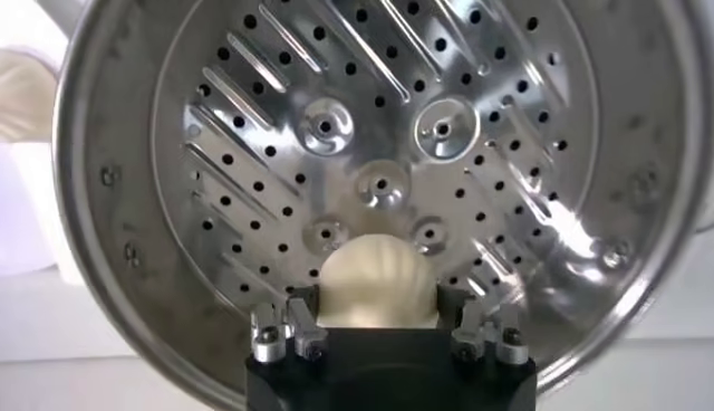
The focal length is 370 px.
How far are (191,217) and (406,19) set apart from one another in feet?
0.57

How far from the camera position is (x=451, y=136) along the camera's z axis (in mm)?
226

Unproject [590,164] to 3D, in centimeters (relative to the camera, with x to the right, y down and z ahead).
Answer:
(14.7, -2.9, 23.5)

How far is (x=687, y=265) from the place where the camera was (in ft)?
1.53

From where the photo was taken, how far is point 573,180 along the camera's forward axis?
24.1cm

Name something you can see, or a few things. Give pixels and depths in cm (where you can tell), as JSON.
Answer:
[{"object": "steamer floor", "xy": [379, 145], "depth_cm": 22.7}, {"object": "held baozi", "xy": [375, 284]}]

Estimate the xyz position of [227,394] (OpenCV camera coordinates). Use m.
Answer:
(-0.077, 0.106, 0.212)

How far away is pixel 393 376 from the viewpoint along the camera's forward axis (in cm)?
13.7

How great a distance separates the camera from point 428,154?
23.0 cm

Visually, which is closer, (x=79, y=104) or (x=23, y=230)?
(x=79, y=104)

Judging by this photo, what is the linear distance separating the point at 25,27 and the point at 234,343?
12.05 inches

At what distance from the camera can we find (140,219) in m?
0.20

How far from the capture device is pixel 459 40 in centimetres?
20.3

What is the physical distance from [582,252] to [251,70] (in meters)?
0.24

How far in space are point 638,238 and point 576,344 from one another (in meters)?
0.07

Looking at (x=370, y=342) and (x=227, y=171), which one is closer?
(x=370, y=342)

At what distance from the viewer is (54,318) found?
43.6 centimetres

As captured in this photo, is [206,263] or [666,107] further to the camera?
[206,263]
